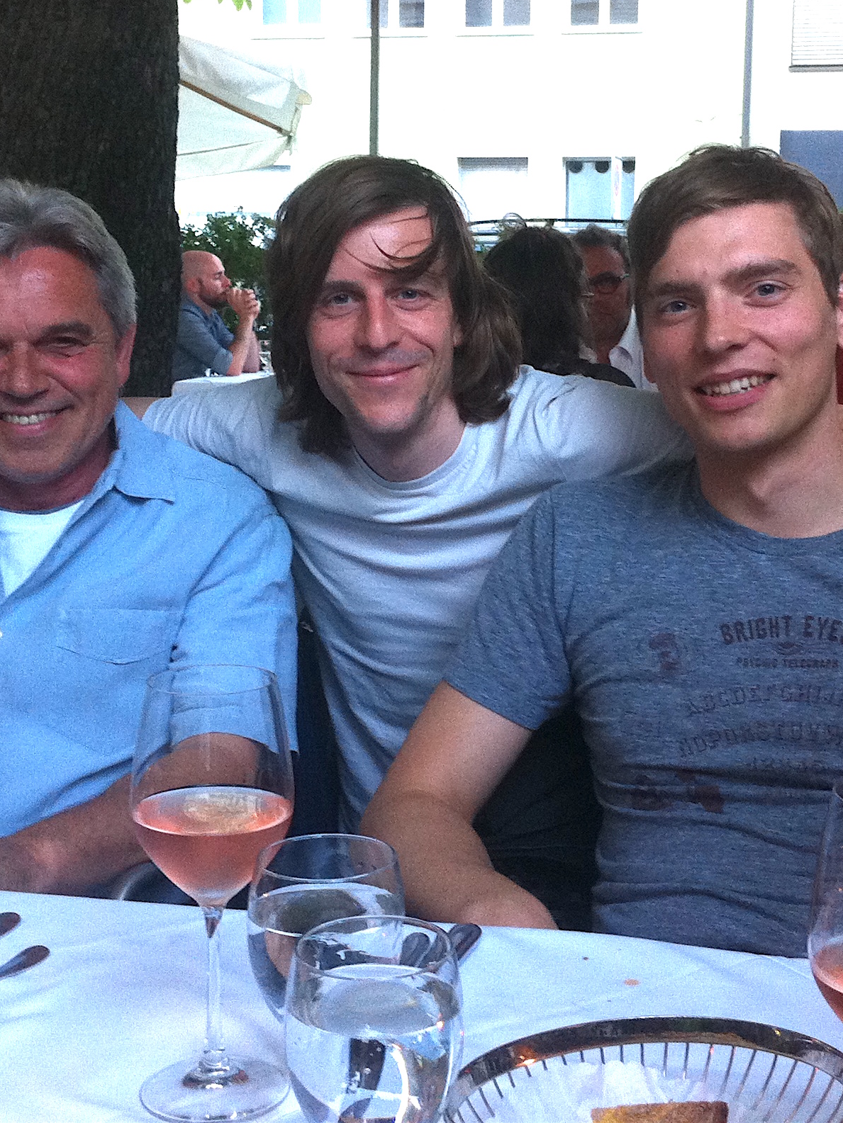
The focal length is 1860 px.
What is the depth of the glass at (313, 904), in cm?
106.2
